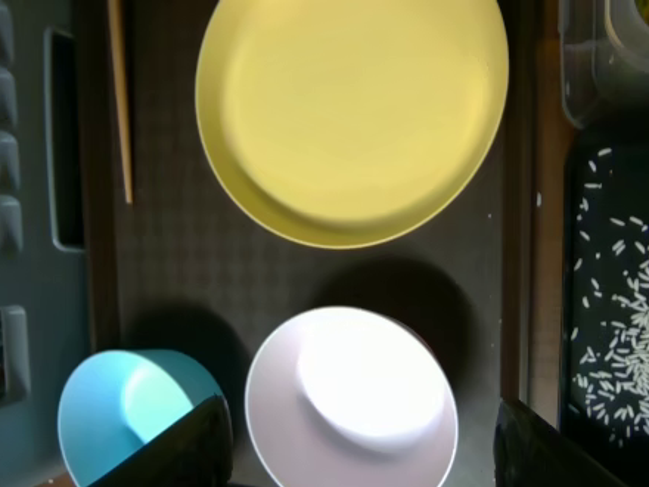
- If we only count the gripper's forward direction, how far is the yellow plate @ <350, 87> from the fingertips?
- 22.9 cm along the approach axis.
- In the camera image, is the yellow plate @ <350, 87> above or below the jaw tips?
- In the camera image, the yellow plate @ <350, 87> is above the jaw tips.
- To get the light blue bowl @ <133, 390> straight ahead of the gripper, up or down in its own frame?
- Go down.
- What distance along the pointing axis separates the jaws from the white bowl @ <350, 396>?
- 16.7 cm or so.
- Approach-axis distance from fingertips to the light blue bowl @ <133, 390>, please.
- About 20.7 cm.
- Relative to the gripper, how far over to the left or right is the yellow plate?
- It comes to 0.6 cm left.
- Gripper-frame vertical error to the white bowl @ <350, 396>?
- Move 12.9 cm down.
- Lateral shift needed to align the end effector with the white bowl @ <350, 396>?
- Best guess: 0.5 cm left.
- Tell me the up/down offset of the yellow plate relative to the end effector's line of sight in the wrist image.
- Just 4.8 cm up.
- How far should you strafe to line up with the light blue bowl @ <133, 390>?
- Maybe 16.6 cm left.
